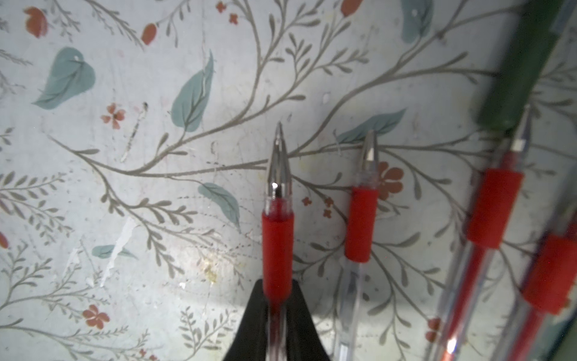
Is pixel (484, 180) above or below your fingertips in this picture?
above
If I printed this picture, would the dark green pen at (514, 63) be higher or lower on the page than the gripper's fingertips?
higher
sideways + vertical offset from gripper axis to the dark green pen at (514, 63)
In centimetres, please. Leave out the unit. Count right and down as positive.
[8.5, -9.0]
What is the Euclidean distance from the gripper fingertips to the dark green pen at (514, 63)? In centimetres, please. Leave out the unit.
12.5
